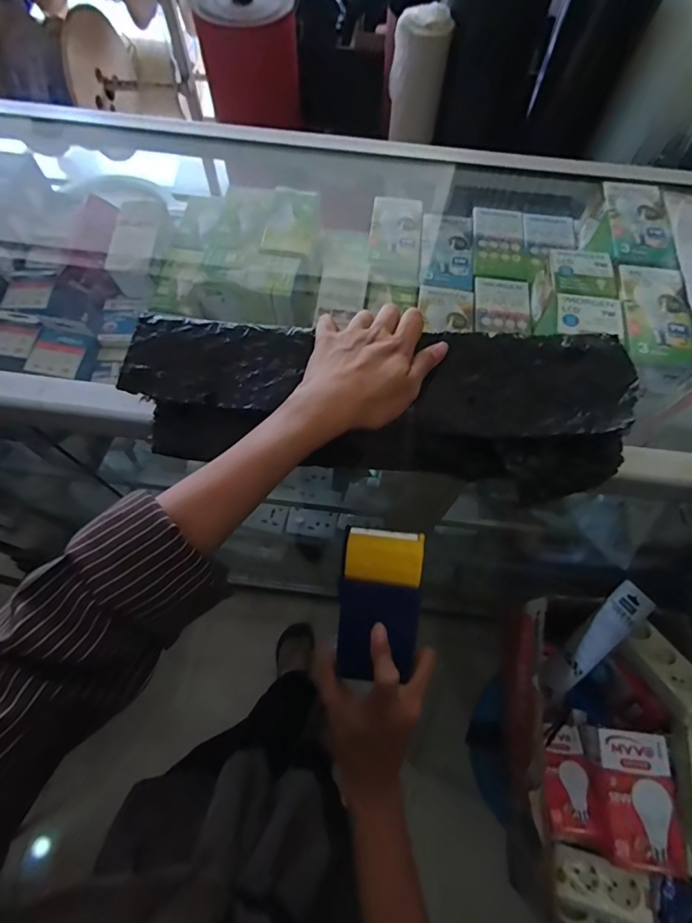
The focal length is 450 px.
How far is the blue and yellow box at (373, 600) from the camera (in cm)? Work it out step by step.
Opposite edges: (383, 530), (371, 681)
True size ≈ 11.5 cm
Apparent size = √((383 − 371)² + (681 − 530)²) = 151 px
Depth = focal length × true size / apparent size = 450 × 11.5 / 151 = 34.3 cm
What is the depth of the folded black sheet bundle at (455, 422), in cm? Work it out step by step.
Opposite edges: (115, 385), (635, 409)
True size ≈ 39.7 cm
Apparent size = √((635 − 115)² + (409 − 385)²) = 521 px
Depth = focal length × true size / apparent size = 450 × 39.7 / 521 = 34.3 cm
